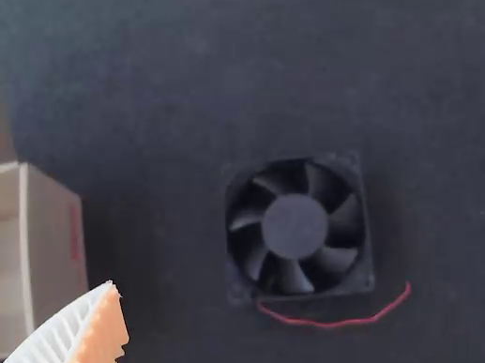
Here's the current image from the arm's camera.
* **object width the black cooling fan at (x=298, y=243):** 8.9 cm
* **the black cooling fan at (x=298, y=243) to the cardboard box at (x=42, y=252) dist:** 17.1 cm
